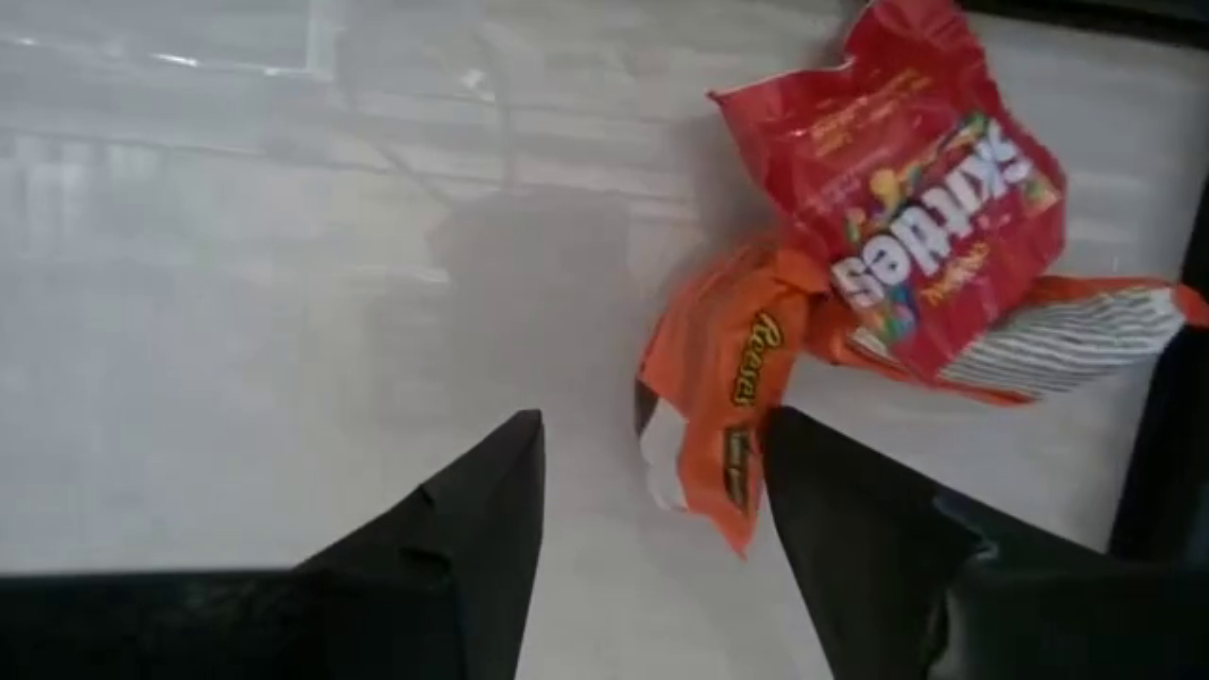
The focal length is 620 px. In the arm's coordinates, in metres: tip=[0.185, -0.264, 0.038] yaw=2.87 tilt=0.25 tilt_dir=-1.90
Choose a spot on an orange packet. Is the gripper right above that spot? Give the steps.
Orange packet: at (728, 386)
Spot straight below the gripper: (651, 414)
Error right in the image: about 0.013 m
Error up in the image: about 0.010 m
Image right, in the arm's axes = (cos(yaw), sin(yaw)) = (cos(2.87), sin(2.87)) = (-0.963, 0.268)
Image up, in the arm's axes = (-sin(yaw), cos(yaw)) = (-0.268, -0.963)
Move = error right * image right + error up * image up = 0.013 * (-0.963, 0.268) + 0.010 * (-0.268, -0.963) = (-0.015, -0.006) m
Goal = tip + move = (0.185, -0.264) + (-0.015, -0.006) = (0.170, -0.270) m
Distance to move = sqrt((-0.015)^2 + (-0.006)^2) = 0.016 m
Lined up (within 0.02 m)? 0.016 < 0.02, so yes
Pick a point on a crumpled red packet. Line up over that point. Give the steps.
Crumpled red packet: at (917, 204)
Spot straight below the gripper: (651, 414)
Error right in the image: about 0.054 m
Error up in the image: about 0.045 m
Image right, in the arm's axes = (cos(yaw), sin(yaw)) = (cos(2.87), sin(2.87)) = (-0.963, 0.268)
Image up, in the arm's axes = (-sin(yaw), cos(yaw)) = (-0.268, -0.963)
Move = error right * image right + error up * image up = 0.054 * (-0.963, 0.268) + 0.045 * (-0.268, -0.963) = (-0.064, -0.029) m
Goal = tip + move = (0.185, -0.264) + (-0.064, -0.029) = (0.121, -0.293) m
Distance to move = sqrt((-0.064)^2 + (-0.029)^2) = 0.070 m
Already lined up (within 0.02 m)? 0.070 >= 0.02, so no
